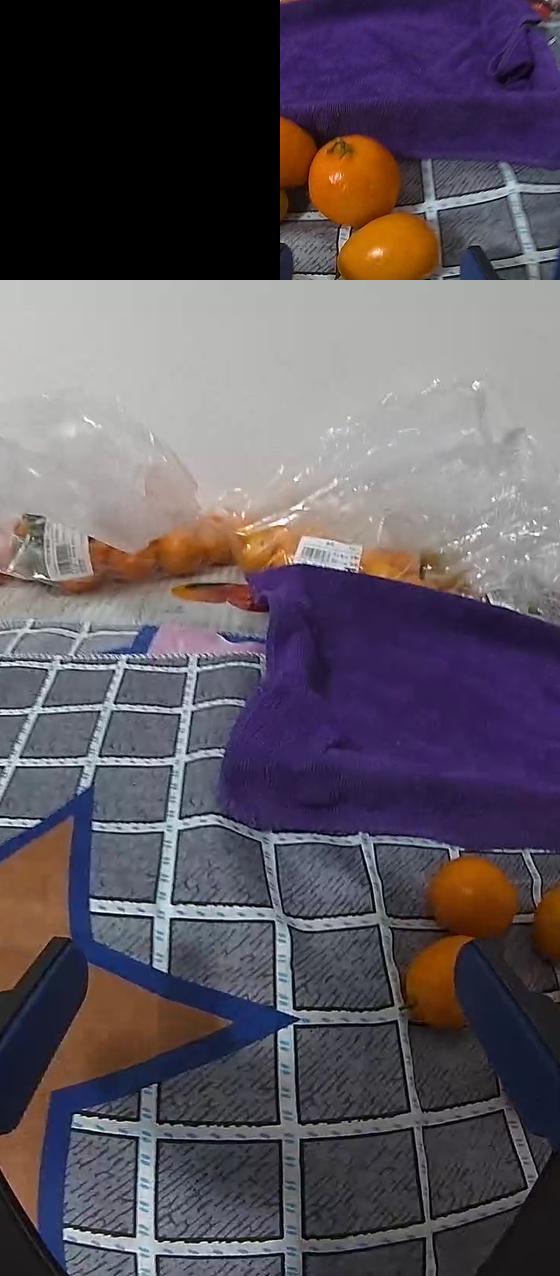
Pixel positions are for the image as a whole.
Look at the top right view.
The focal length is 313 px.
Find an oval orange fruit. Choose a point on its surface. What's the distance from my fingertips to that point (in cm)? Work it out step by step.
Where the fingertips would meet: pixel (378, 256), depth: about 12.9 cm
Oval orange fruit: pixel (387, 251), depth: about 11.6 cm
Forward = object depth - fingertip depth = 11.6 - 12.9 = -1.3 cm
Right of the fingertips: about 0.3 cm
Down from the fingertips: about -0.5 cm
Straight-line distance = sqrt(forward^2 + right^2 + down^2) = sqrt((-1.3)^2 + 0.3^2 + (-0.5)^2) = 1.4 cm
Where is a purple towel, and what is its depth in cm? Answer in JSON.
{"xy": [369, 64], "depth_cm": 24.1}
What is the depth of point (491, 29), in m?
0.231
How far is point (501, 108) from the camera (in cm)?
14.7
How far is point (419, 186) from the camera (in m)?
0.162
